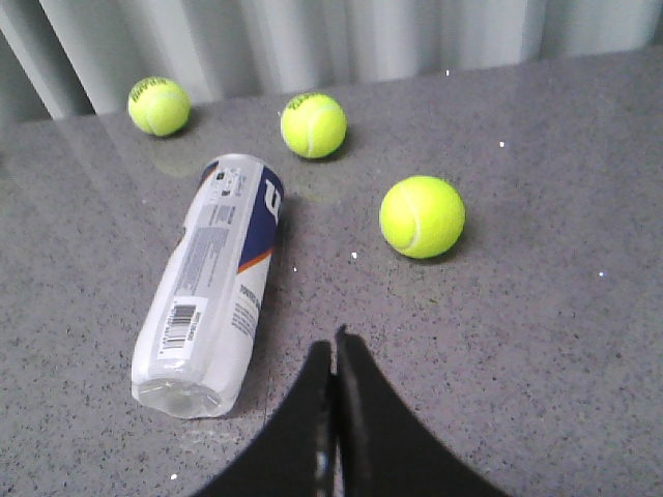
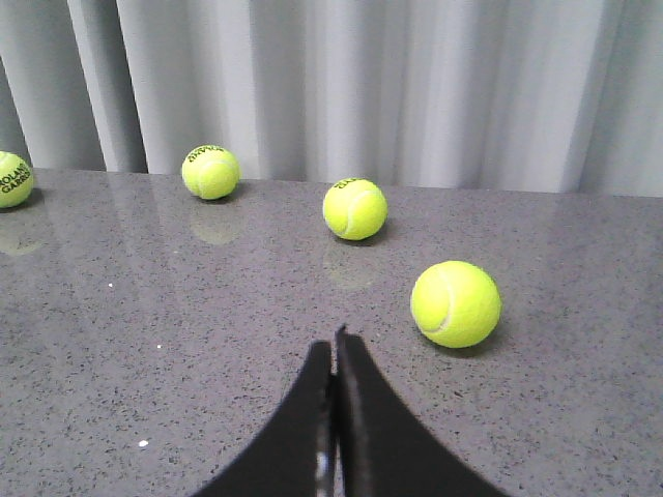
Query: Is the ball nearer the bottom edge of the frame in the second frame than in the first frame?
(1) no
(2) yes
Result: (2)
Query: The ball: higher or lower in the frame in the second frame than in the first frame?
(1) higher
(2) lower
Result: (2)
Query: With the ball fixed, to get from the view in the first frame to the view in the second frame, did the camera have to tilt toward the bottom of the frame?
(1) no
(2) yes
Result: (1)
